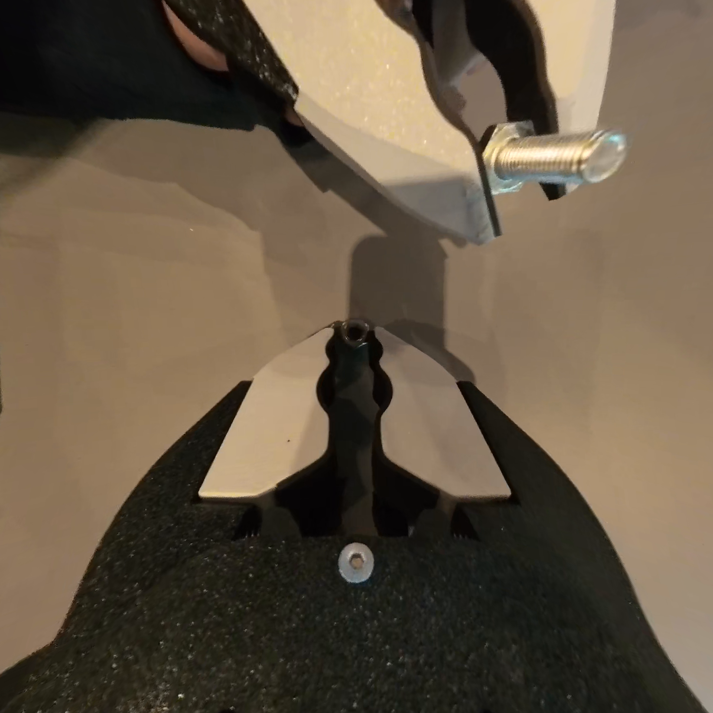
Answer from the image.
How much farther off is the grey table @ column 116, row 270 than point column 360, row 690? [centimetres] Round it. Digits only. 11
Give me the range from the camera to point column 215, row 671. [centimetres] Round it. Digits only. 4
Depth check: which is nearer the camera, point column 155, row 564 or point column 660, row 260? point column 155, row 564
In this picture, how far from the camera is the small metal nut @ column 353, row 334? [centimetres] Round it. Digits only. 15
